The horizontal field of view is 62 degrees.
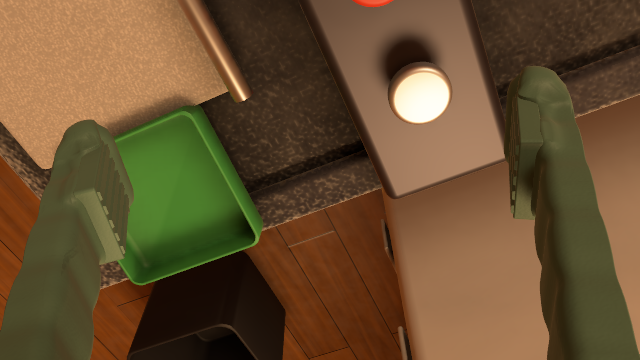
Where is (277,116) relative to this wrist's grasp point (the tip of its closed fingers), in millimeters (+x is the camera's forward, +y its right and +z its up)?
(267, -32, 39)

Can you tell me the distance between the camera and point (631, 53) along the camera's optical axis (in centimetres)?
40.3

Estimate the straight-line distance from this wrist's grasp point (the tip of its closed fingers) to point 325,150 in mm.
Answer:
287

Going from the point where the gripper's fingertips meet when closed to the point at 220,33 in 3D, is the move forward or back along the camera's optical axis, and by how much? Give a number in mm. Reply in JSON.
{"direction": "forward", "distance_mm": 193}

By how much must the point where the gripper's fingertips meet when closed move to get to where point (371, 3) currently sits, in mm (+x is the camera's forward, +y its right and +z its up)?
(154, 35, 95)

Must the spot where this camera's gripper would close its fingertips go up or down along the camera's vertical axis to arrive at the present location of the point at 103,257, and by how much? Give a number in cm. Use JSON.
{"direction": "down", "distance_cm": 3.6}

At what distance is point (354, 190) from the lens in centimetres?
46.5

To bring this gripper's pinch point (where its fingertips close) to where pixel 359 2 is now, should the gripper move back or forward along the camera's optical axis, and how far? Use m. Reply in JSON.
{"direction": "forward", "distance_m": 0.154}

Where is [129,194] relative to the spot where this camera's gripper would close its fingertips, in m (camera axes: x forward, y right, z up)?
(0.002, -0.060, -0.019)

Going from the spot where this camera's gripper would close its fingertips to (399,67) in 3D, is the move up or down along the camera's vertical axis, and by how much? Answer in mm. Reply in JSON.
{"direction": "up", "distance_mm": 67}

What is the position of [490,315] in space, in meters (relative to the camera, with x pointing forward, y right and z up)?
(0.810, 0.260, -0.207)

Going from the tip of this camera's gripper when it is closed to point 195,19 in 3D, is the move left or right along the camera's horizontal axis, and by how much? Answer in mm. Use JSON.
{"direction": "left", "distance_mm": 80}

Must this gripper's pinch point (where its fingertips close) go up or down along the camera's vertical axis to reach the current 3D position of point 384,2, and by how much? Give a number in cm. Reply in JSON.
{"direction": "up", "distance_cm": 9.6}

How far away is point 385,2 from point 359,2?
16mm

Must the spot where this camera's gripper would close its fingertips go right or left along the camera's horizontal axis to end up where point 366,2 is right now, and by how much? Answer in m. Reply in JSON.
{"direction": "right", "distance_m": 0.032}

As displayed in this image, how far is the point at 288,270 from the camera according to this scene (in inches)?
58.89

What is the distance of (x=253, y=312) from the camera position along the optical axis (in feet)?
4.458

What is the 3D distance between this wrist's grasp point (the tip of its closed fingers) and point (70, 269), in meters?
0.084
